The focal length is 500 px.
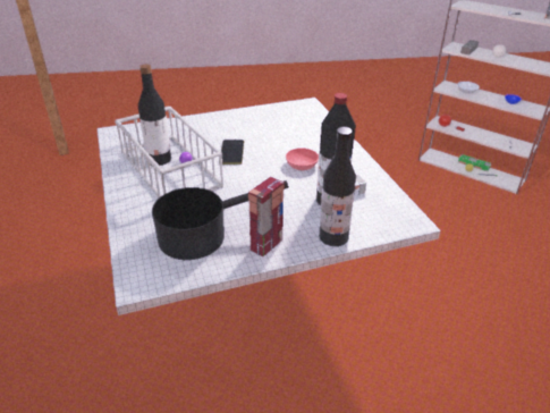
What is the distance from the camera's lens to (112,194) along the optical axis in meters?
1.401

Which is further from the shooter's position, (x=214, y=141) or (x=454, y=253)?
(x=454, y=253)

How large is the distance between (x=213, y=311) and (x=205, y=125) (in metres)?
0.882

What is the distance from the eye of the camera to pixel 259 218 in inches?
44.69

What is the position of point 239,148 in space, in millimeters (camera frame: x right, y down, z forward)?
(-112, -187, 1593)

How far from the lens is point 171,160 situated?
5.073 feet

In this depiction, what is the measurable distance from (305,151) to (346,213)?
419mm

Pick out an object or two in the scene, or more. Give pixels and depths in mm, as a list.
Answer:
- bottle (153, 119): 1427 mm
- bowl (302, 158): 1546 mm
- box (265, 216): 1136 mm
- phone (233, 152): 1571 mm

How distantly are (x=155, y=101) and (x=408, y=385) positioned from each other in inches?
54.76

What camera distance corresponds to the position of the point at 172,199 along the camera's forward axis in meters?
1.264

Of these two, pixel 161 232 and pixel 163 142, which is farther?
pixel 163 142

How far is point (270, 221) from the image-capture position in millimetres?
1162

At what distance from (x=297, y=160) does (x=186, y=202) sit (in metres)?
0.413

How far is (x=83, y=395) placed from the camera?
188.4 cm

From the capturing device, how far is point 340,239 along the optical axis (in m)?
1.220

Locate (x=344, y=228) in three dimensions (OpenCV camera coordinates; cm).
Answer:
(16.6, 5.3, 120.2)

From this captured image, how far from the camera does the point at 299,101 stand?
6.202 feet
